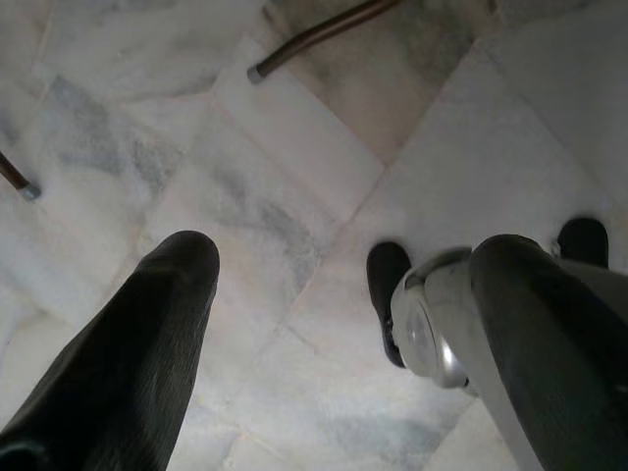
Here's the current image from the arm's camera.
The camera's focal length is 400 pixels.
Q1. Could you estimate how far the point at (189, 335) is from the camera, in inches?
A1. 3.1 in.

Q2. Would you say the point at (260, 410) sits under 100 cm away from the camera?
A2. Yes.

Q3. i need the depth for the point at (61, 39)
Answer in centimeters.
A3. 63.0 cm.

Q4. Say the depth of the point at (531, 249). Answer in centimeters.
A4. 9.0 cm.

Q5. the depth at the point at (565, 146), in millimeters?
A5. 584 mm.

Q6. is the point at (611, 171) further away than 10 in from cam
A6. Yes.

